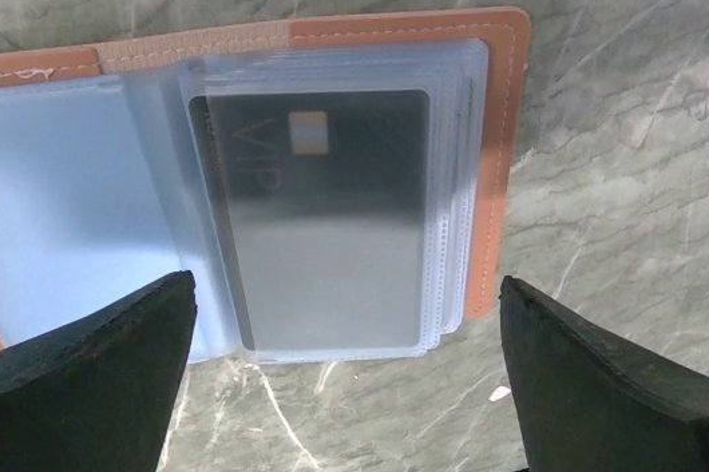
(1) From the spot where the gripper fingertips meet, where is the grey credit card? I want three numbers in cm, along the camera axes x right, y down, z forward.
Solution: (-0.7, -3.3, -1.2)
